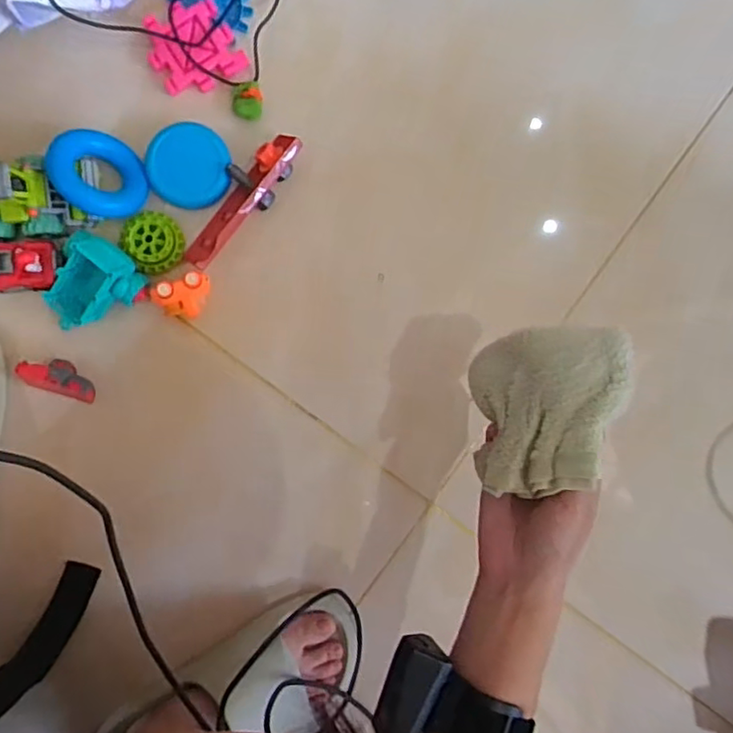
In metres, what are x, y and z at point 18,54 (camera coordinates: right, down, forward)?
(-0.316, -0.283, 0.541)

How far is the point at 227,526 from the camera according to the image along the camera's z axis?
57.8cm

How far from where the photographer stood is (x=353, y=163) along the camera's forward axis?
1.948 ft

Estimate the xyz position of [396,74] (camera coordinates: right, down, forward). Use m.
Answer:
(0.030, -0.293, 0.599)

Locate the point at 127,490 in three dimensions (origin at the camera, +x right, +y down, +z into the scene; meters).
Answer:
(-0.229, 0.119, 0.573)

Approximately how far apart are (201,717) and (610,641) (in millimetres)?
443

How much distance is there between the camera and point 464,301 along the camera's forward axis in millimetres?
585

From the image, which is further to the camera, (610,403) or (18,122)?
(18,122)

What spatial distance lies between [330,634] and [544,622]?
253 millimetres

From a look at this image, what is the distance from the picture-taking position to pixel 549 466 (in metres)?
0.388

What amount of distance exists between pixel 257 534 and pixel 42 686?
238 millimetres

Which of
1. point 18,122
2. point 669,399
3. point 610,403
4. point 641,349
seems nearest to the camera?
point 610,403

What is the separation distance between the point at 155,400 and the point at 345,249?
0.237m

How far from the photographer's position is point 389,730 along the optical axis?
0.396 meters

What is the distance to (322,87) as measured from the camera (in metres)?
0.585

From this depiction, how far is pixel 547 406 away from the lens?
0.396m

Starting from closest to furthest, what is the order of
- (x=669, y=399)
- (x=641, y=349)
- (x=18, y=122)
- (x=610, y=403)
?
1. (x=610, y=403)
2. (x=18, y=122)
3. (x=669, y=399)
4. (x=641, y=349)

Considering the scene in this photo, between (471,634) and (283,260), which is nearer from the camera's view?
(471,634)

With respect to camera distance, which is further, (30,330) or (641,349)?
(641,349)

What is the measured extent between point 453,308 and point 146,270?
0.962 ft

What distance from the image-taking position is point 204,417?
0.579 meters

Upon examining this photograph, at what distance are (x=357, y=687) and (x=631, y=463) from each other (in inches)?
24.44

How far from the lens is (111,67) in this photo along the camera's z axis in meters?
0.554
